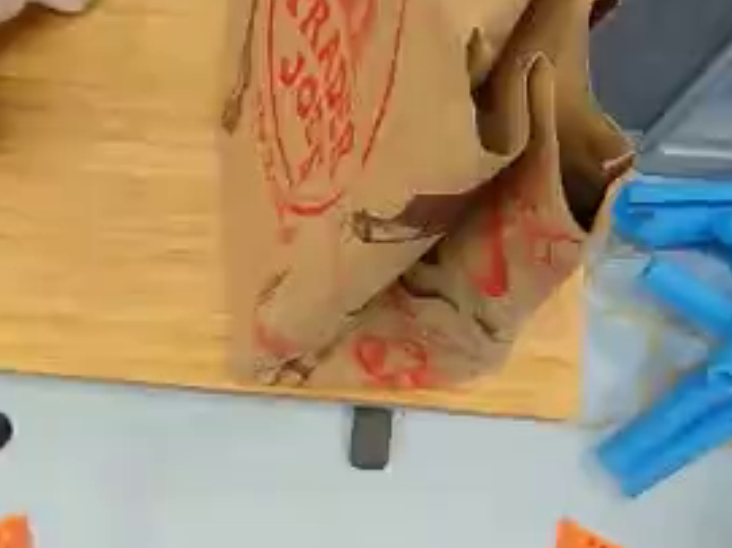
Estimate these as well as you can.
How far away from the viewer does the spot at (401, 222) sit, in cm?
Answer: Its depth is about 22.2 cm.
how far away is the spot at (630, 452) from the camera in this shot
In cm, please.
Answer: The depth is 117.7 cm.
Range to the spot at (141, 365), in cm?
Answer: Maybe 47.5 cm.
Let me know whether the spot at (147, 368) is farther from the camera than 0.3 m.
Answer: yes
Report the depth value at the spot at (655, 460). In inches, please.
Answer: Somewhere near 46.0 in.
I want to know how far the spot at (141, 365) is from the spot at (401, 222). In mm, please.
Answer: That's roughly 323 mm.
